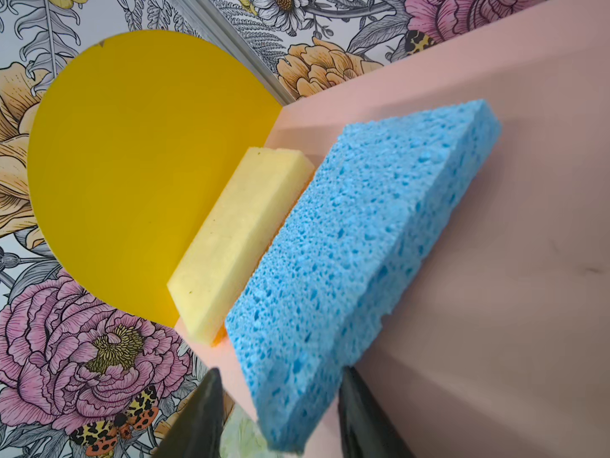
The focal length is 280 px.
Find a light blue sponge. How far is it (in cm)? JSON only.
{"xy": [357, 249], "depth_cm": 9.6}
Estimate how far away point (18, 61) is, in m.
0.417
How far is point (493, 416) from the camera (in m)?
0.075
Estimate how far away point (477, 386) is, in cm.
8.0
